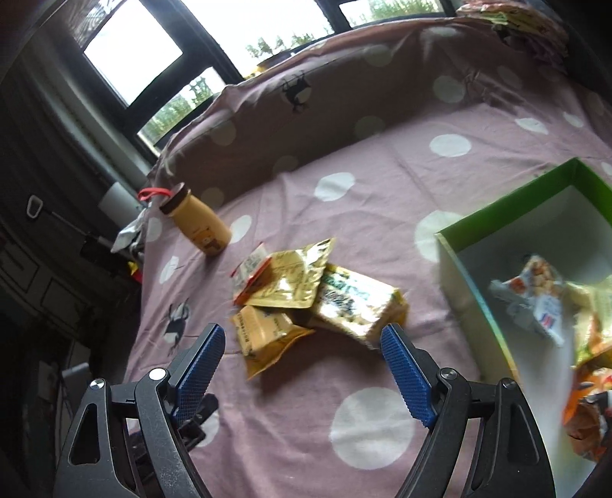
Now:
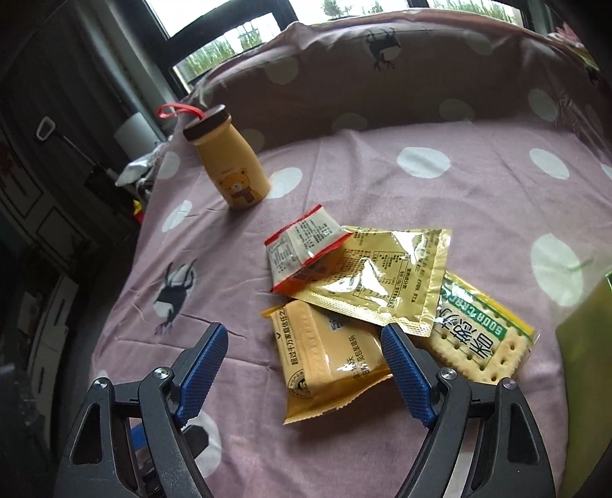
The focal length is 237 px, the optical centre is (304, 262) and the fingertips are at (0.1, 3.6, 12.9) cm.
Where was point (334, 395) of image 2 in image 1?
[271, 356]
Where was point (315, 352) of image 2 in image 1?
[256, 332]
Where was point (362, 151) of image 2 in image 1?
[289, 191]
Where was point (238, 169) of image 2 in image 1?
[204, 227]
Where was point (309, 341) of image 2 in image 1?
[253, 326]
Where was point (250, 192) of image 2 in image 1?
[216, 242]
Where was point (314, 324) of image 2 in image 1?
[255, 316]
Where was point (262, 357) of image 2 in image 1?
[236, 348]
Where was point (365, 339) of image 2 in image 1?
[281, 318]
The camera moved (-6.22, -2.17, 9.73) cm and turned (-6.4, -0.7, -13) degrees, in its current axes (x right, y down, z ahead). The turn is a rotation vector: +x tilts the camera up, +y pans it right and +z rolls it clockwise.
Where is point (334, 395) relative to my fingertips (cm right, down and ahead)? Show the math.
In image 1: (271, 356)
Lens distortion: too large to triangulate
Estimated depth ≈ 11.9 cm
Right of the camera ≈ 1.7 cm
Down from the camera ≈ 7.6 cm
Offset = (right, down, depth) − fingertips = (1.7, 7.6, 11.9) − (0.1, 3.6, 12.9) = (1.6, 4.0, -1.0) cm
Between the fingers? no
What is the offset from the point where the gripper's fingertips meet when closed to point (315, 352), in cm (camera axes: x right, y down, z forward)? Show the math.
In image 1: (256, 332)
Lens distortion: small
With the camera's turn undone = (256, 332) rotated by (6.4, 0.7, 13) degrees = (249, 292)
Disparity in x = 249 − 315 = -66 px
Pixels from centre = 249 − 304 = -55 px
Depth = (focal length × move right − pixels from centre × move ahead) / disparity = (237 × (-6.22) − (-55) × 9.73) / (-66) = (-1474.14 − (-535.15)) / (-66) = -938.99 / (-66) = 14.2 cm
Right of the camera ≈ 0.7 cm
Down from the camera ≈ 5.7 cm
Offset = (right, down, depth) − fingertips = (0.7, 5.7, 14.2) − (0.1, 3.6, 12.9) = (0.6, 2.1, 1.3) cm
Between the fingers? no
